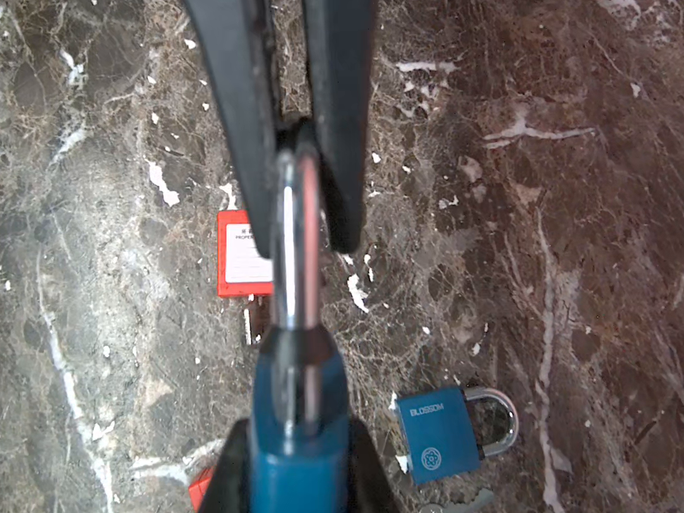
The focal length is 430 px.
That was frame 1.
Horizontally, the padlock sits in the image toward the right.
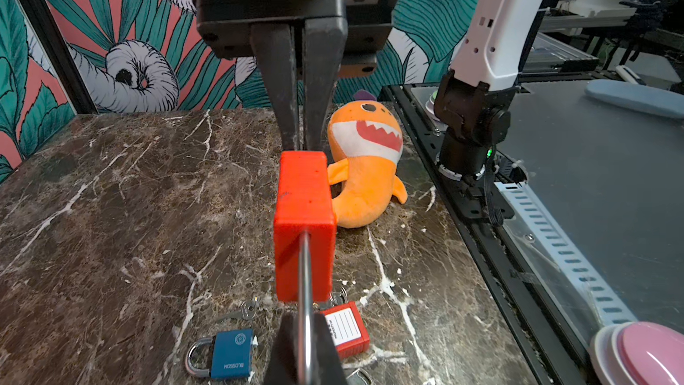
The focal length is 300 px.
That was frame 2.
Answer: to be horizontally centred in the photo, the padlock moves right.
